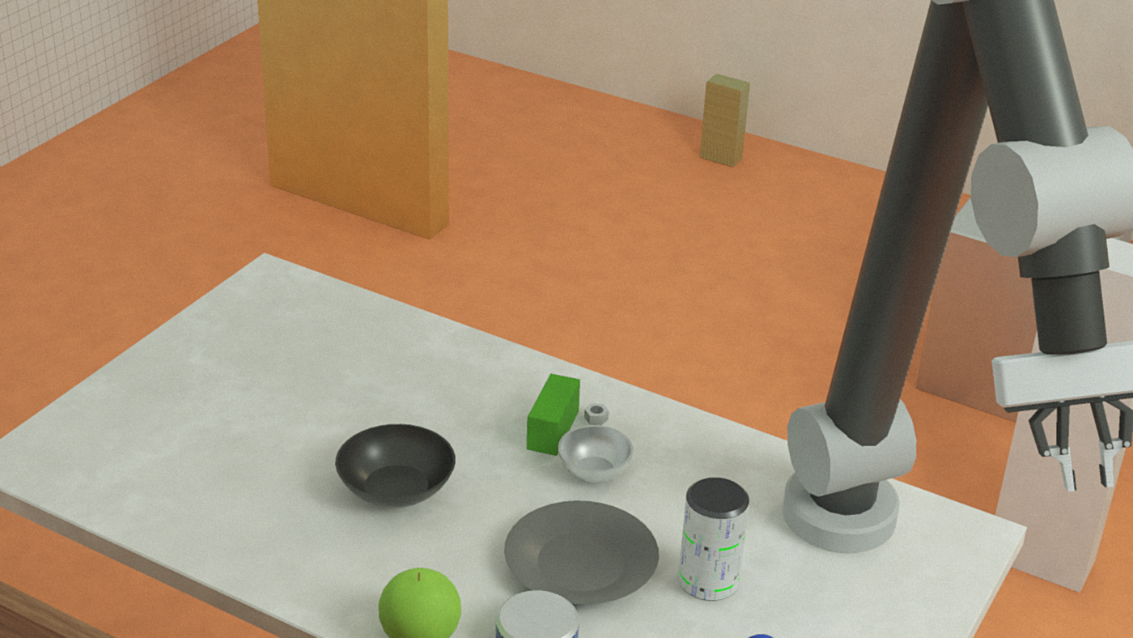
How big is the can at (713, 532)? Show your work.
Physical size ≈ 13.3 cm
Opposite edges: (707, 600), (719, 478)
Apparent size = √((719 - 707)² + (600 - 478)²) = 123 px
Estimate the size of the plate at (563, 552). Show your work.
Physical size ≈ 16.7 cm
Opposite edges: (504, 552), (658, 552)
Apparent size = 658 - 504 = 154 px
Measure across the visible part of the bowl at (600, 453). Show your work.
Physical size ≈ 8.5 cm
Opposite edges: (559, 453), (632, 453)
Apparent size = 632 - 559 = 73 px
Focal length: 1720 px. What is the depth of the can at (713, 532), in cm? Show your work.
Distance from the camera = focal length × physical size / apparent size = 1720 × 13.3 / 123 = 186.0 cm
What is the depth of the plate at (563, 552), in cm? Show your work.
Distance from the camera = focal length × physical size / apparent size = 1720 × 16.7 / 154 = 186.5 cm
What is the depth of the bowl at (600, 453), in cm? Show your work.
Distance from the camera = focal length × physical size / apparent size = 1720 × 8.5 / 73 = 200.3 cm
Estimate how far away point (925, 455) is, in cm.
343.5
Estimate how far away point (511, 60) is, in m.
4.834
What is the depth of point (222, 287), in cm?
230.4
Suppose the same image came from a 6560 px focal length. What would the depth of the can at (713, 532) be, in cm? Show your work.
Distance from the camera = focal length × physical size / apparent size = 6560 × 13.3 / 123 = 709.3 cm
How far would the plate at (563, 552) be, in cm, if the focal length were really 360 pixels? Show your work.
Distance from the camera = focal length × physical size / apparent size = 360 × 16.7 / 154 = 39.0 cm
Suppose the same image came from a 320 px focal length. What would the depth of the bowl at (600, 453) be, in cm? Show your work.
Distance from the camera = focal length × physical size / apparent size = 320 × 8.5 / 73 = 37.3 cm
